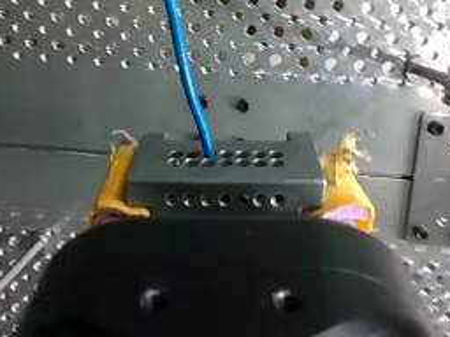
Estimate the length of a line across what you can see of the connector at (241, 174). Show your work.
Physical size ≈ 4.3 cm
Edges: (128, 176), (322, 173)
Size in pixels = √((322 - 128)² + (176 - 173)²) = 194 px
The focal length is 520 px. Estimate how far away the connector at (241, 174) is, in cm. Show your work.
Distance = focal length × physical size / size in pixels = 520 × 4.3 / 194 = 11.5 cm
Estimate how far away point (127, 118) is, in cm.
39.9
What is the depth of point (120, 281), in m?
0.08
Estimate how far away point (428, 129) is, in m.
0.38
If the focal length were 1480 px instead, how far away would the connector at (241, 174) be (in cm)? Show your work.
Distance = focal length × physical size / size in pixels = 1480 × 4.3 / 194 = 32.8 cm
